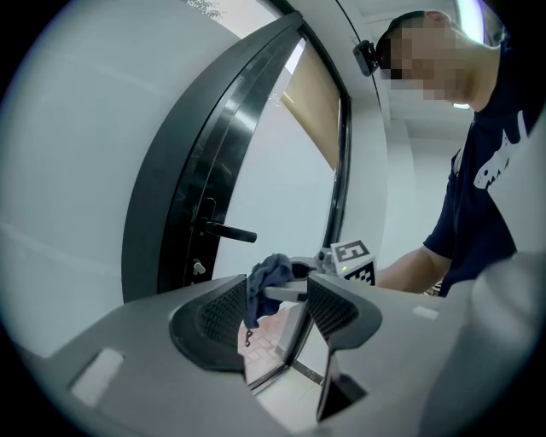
How far does the camera sit from the spot at column 159, row 201? Say it as you would aloud.
fifteen centimetres
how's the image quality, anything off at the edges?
It's a bright fisheye shot with strong distortion and dark corners.
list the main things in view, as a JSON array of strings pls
["gripper jaws", "door with black frame", "door handle", "person in dark t-shirt", "black cap", "blue-grey fabric-like item", "white block with black-and-white markers", "white wall"]
Going by depth from the camera, is the point @ column 265, row 275 the nearer one relative to the handle @ column 228, row 232? Yes or no?
yes
Let me know the depth of the spot at column 329, row 191. Say it as you would aloud.
seventy-three centimetres
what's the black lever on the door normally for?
It's used to unlatch the door and pull or push it open.
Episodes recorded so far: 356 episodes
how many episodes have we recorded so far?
We've recorded 356 episodes so far.
Estimate the distance between the camera and the spot at column 218, row 203. Say it as you would aloud.
twenty-seven centimetres
